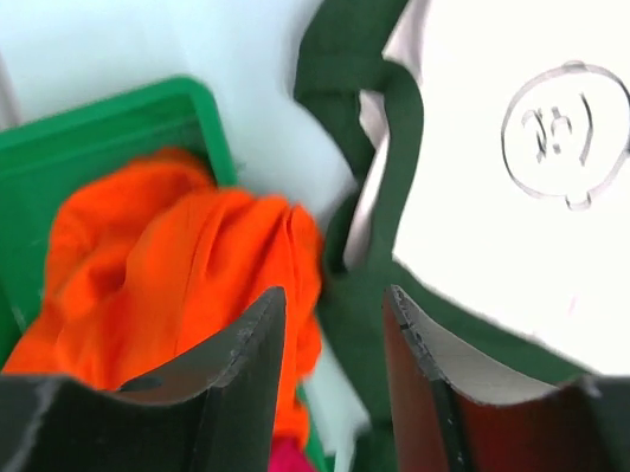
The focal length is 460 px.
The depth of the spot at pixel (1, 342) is 39 centimetres.
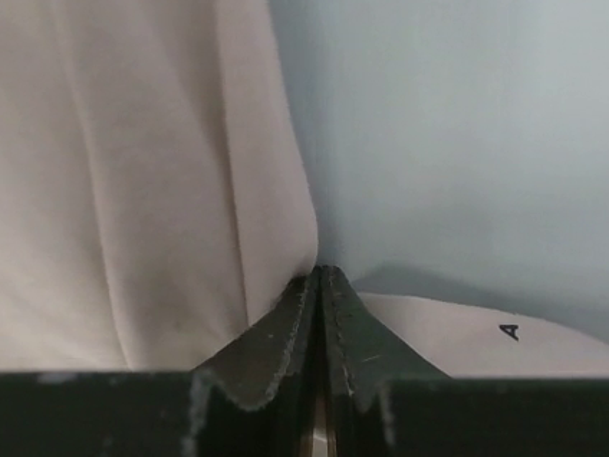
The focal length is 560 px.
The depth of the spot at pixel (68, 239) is 14 centimetres.
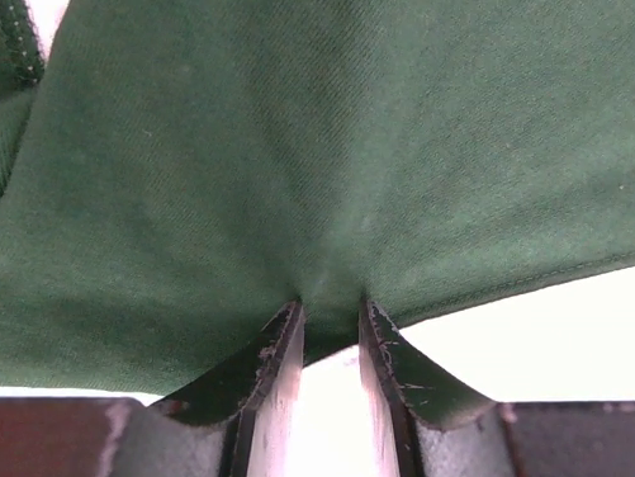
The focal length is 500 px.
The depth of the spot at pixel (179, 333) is 15 centimetres.
